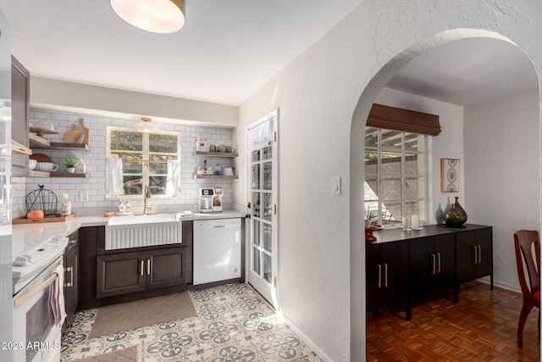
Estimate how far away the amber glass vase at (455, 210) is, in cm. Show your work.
Opposite edges: (456, 196), (455, 227)
Real size ≈ 38.7 cm
Size in the image = √((456 - 455)² + (227 - 196)²) = 31 px
Focal length ≈ 260 px
Depth = focal length · real size / size in the image = 260 · 38.7 / 31 = 324.6 cm
